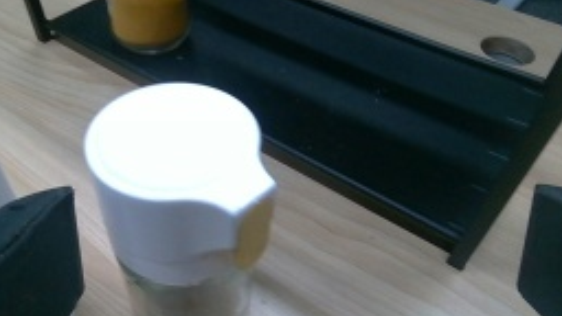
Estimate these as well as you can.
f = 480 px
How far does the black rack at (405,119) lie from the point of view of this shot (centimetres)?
35.0 cm

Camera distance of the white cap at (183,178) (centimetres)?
14.8 cm

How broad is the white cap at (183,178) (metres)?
0.054 m

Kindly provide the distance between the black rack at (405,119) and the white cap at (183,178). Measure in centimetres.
24.6 cm

